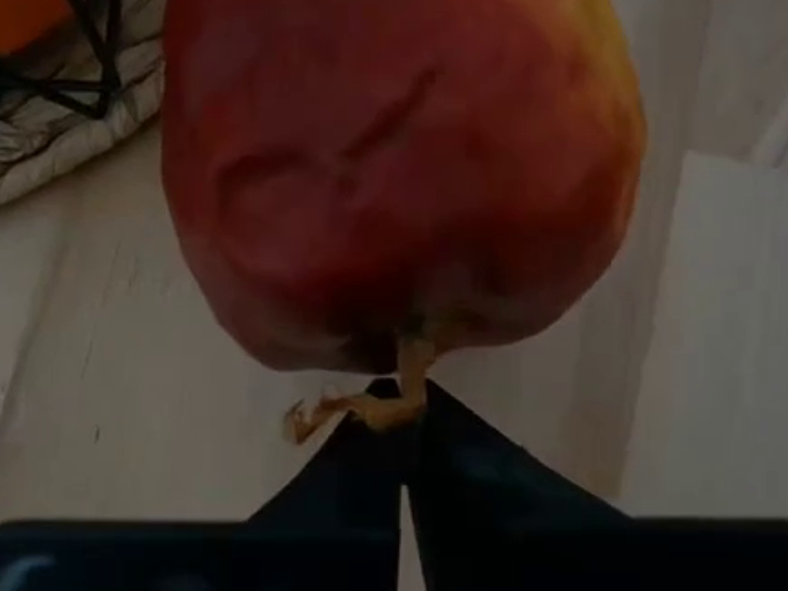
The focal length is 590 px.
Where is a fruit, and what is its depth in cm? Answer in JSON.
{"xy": [404, 114], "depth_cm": 7.0}
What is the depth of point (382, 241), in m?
0.073
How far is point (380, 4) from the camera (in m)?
0.071
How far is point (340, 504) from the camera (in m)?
0.062
